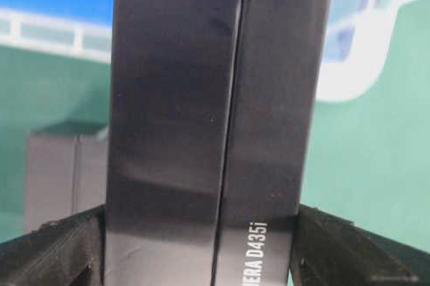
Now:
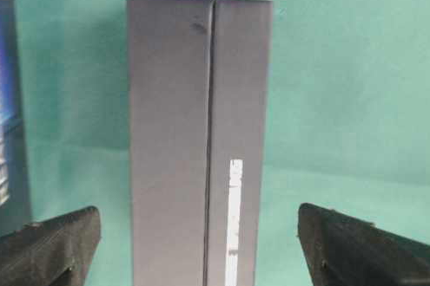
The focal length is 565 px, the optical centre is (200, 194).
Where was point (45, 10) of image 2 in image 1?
hidden
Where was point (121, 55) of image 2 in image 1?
hidden
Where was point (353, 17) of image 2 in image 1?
[345, 179]
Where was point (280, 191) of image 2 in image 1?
out of view
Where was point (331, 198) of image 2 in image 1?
out of view
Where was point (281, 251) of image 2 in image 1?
out of view
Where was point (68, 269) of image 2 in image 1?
on the gripper
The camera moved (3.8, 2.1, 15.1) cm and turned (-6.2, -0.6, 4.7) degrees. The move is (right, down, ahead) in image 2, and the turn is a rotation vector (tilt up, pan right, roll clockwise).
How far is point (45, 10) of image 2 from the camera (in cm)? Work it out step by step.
Match in image 1: hidden, so can't triangulate
Depth ~ 28.7 cm
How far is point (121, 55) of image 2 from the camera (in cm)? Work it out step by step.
Match in image 1: hidden, so can't triangulate
Depth ~ 29.4 cm
